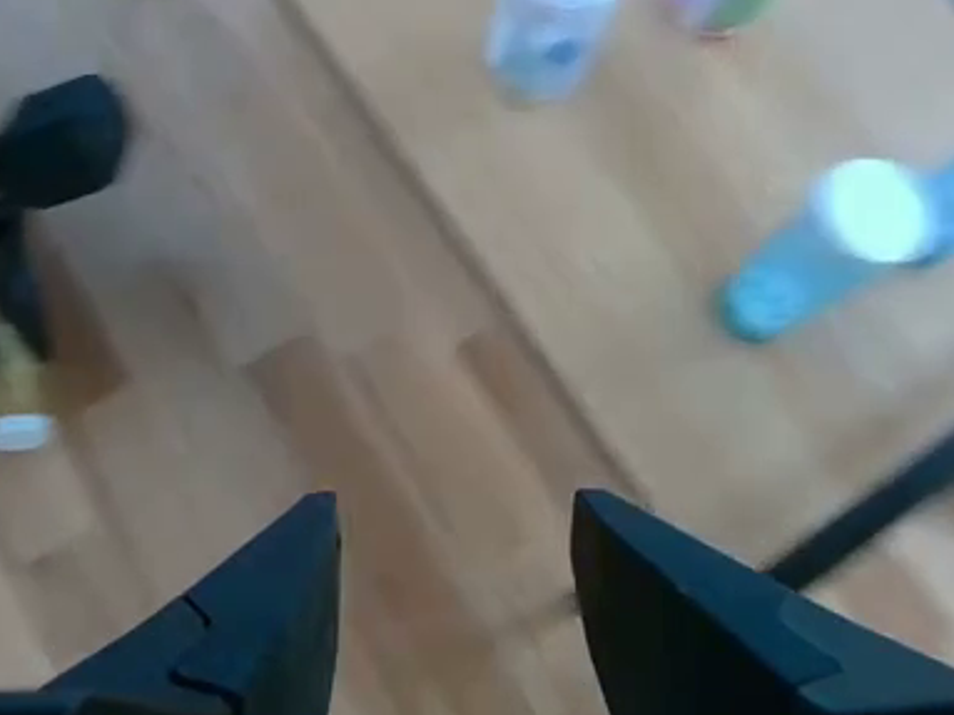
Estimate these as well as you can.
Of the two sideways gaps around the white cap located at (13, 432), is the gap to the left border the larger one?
no
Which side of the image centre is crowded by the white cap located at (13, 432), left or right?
left
